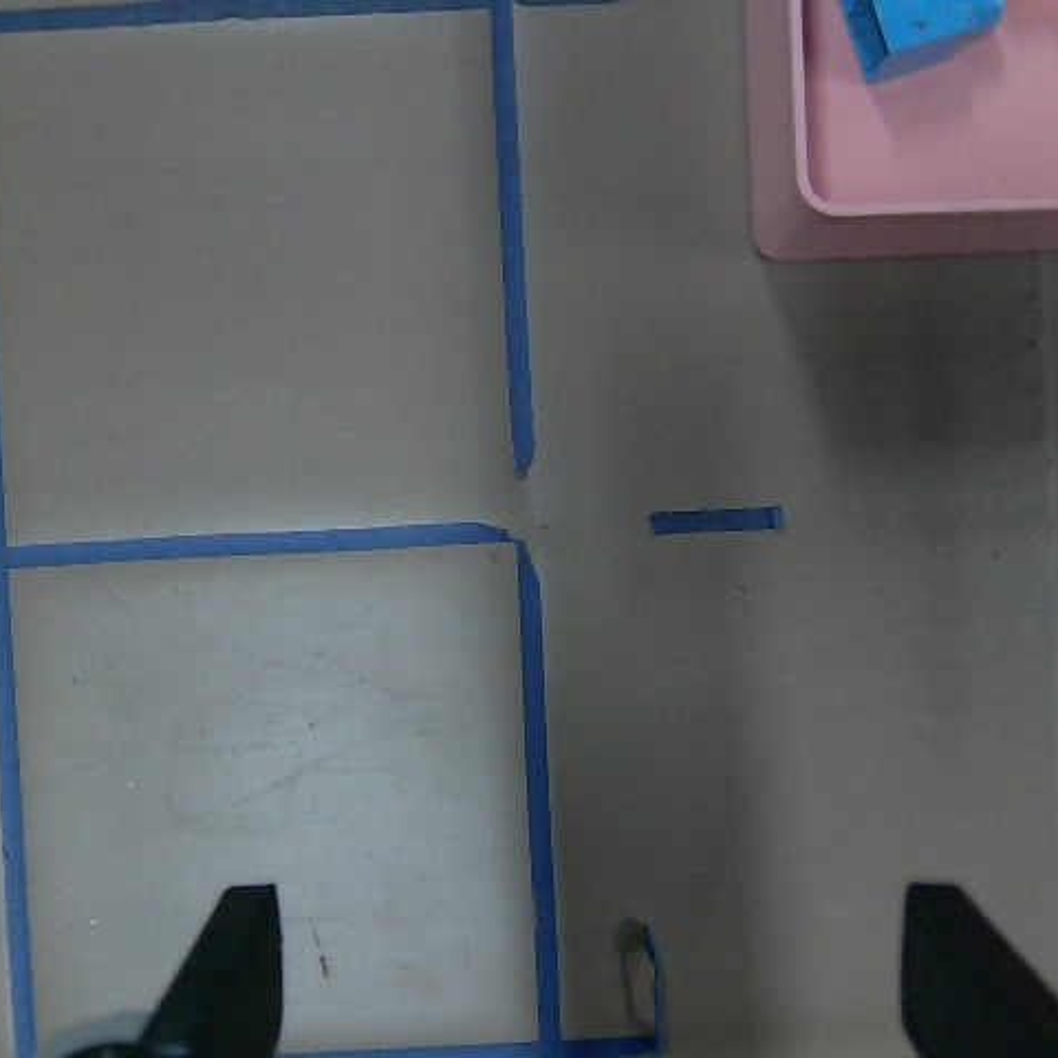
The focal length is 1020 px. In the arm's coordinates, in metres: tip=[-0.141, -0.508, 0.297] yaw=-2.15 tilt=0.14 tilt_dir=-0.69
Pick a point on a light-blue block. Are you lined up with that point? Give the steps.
Light-blue block: at (898, 34)
Spot straight below the gripper: (544, 674)
Gap right in the image ≈ 0.152 m
Gap up in the image ≈ 0.267 m
Image right, in the arm's axes = (cos(yaw), sin(yaw)) = (cos(-2.15), sin(-2.15)) = (-0.547, -0.837)
Image up, in the arm's axes = (-sin(yaw), cos(yaw)) = (0.837, -0.547)
Move = gap right × image right + gap up × image up = 0.152 × (-0.547, -0.837) + 0.267 × (0.837, -0.547) = (0.140, -0.273) m
Goal = tip + move = (-0.141, -0.508) + (0.140, -0.273) = (-0.001, -0.781) m
Distance to move = √(0.140² + (-0.273)²) = 0.307 m
Lined up (within 0.02 m)? 0.307 ≥ 0.02, so no
